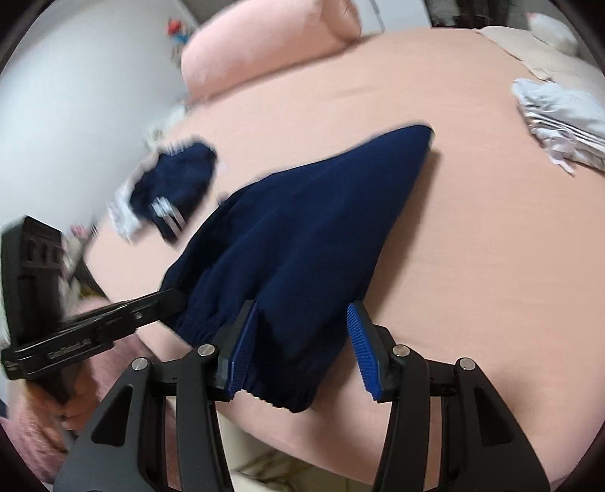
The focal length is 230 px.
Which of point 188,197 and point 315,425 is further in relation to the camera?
point 188,197

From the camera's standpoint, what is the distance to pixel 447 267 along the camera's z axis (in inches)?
5.51

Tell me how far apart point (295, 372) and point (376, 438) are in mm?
74

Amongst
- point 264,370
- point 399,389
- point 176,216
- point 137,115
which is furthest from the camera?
point 137,115

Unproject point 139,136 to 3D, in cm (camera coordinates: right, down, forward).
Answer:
(-123.4, -85.0, 129.5)

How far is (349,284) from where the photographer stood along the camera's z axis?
139mm

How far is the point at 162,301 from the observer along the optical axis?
0.516 ft

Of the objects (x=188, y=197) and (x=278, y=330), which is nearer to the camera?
(x=278, y=330)

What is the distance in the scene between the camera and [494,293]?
11.5 cm

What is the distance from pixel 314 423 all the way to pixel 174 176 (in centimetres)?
42.9

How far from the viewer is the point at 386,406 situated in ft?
0.382

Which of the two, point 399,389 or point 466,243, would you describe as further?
point 466,243

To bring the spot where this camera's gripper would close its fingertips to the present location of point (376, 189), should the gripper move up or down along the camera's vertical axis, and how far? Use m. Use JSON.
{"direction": "up", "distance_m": 0.079}

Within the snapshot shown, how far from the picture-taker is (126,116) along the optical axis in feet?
3.785

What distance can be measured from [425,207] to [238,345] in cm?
17.4

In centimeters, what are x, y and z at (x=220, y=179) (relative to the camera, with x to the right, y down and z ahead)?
(-12.6, -10.6, 33.2)

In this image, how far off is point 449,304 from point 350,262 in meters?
0.074

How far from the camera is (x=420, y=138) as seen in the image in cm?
17.6

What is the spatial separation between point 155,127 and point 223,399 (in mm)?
2009

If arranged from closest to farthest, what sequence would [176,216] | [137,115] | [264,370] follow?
[264,370]
[176,216]
[137,115]

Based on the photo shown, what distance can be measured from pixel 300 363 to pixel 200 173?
1.138 feet

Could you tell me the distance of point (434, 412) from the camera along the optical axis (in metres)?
0.099

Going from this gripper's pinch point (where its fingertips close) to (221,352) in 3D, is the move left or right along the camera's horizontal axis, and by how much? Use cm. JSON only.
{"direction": "left", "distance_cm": 3.1}

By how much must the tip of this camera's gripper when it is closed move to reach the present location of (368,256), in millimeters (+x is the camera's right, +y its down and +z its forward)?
(42, -31, 17)

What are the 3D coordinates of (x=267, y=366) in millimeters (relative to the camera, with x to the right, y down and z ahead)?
(-20, 69, 122)

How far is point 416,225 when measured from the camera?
17.0 centimetres

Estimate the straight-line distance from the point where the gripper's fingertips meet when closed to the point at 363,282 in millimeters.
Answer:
43
